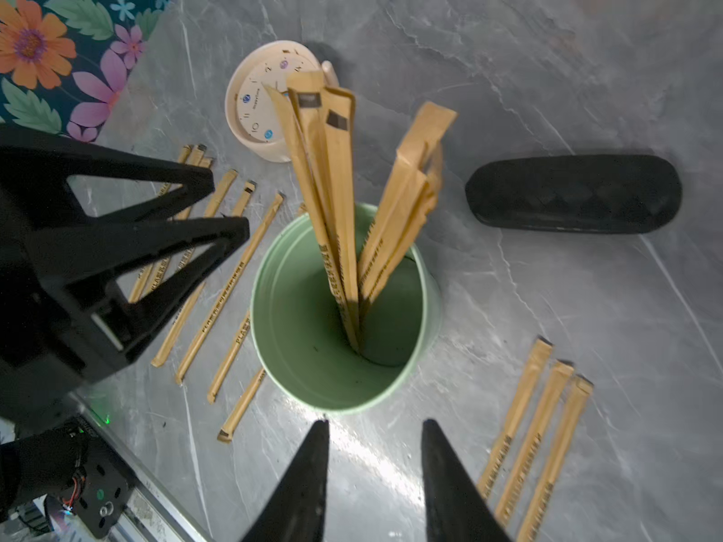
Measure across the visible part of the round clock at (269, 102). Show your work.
Actual size ≈ 12.4 cm
Opposite edges: (243, 143), (306, 48)
Size in the image = √((306 - 243)² + (143 - 48)²) = 114 px
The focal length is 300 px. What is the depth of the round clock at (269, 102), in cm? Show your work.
Distance from the camera = focal length × actual size / size in the image = 300 × 12.4 / 114 = 32.6 cm
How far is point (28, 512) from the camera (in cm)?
35.7
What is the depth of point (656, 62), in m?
0.283
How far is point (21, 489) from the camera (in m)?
0.318
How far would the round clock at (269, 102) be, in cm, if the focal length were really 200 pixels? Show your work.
Distance from the camera = focal length × actual size / size in the image = 200 × 12.4 / 114 = 21.8 cm
